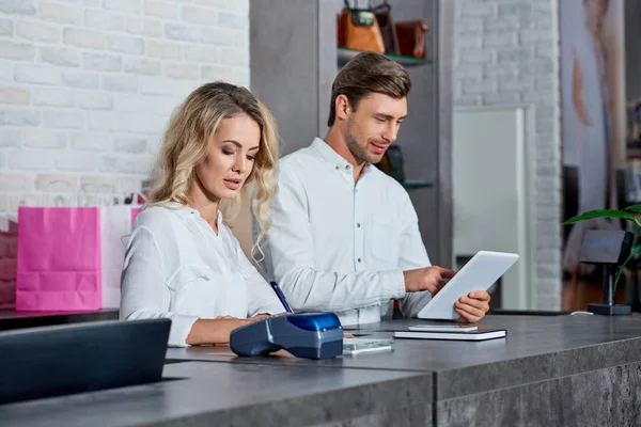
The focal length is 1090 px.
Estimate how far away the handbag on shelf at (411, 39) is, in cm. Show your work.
Endpoints: (416, 19), (416, 58)
Physical size ~ 18.1 cm
Apparent size = 58 - 19 = 39 px
Distance = focal length * physical size / apparent size = 1090 * 18.1 / 39 = 505.9 cm
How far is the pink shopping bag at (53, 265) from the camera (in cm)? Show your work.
Endpoints: (58, 206), (58, 311)
Physical size ~ 35.6 cm
Apparent size = 311 - 206 = 105 px
Distance = focal length * physical size / apparent size = 1090 * 35.6 / 105 = 369.6 cm
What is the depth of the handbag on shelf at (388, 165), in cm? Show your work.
Endpoints: (379, 161), (404, 181)
Physical size ~ 14.9 cm
Apparent size = sqrt((404 - 379)**2 + (181 - 161)**2) = 32 px
Distance = focal length * physical size / apparent size = 1090 * 14.9 / 32 = 507.5 cm
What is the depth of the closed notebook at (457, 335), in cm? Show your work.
Endpoints: (393, 336), (507, 335)
Physical size ~ 26.5 cm
Apparent size = sqrt((507 - 393)**2 + (336 - 335)**2) = 114 px
Distance = focal length * physical size / apparent size = 1090 * 26.5 / 114 = 253.4 cm
